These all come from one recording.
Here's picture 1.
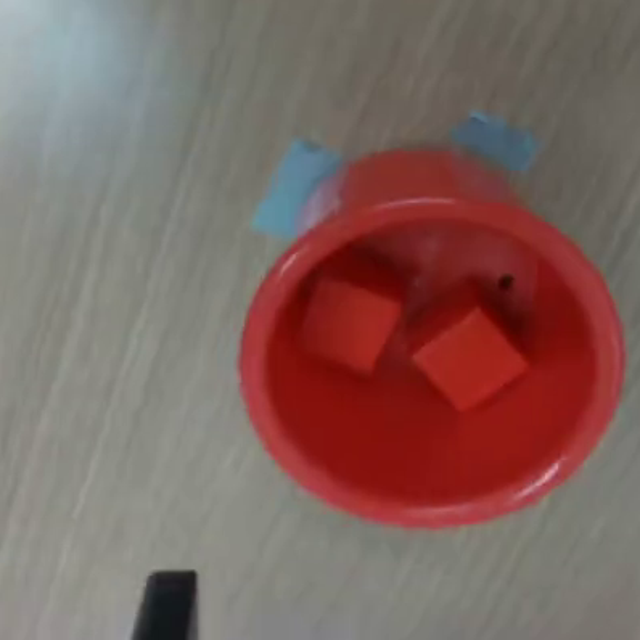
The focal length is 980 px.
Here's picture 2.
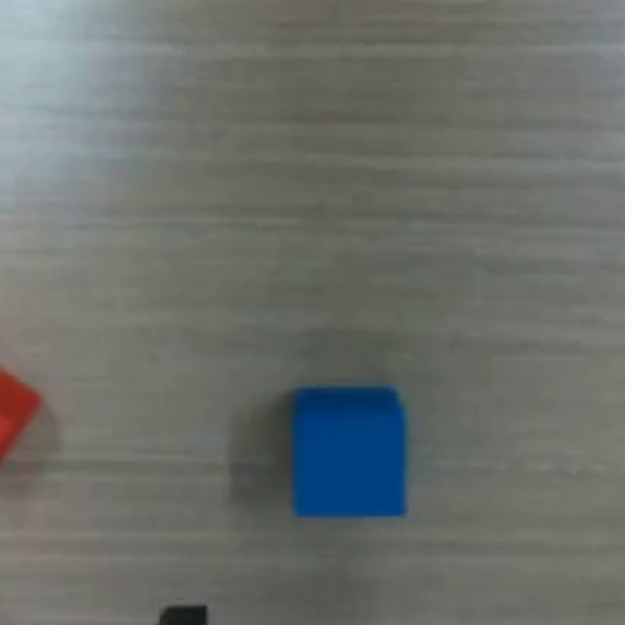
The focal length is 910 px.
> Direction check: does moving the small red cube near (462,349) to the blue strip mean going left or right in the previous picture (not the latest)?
left
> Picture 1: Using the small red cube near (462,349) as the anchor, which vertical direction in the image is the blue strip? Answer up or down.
up
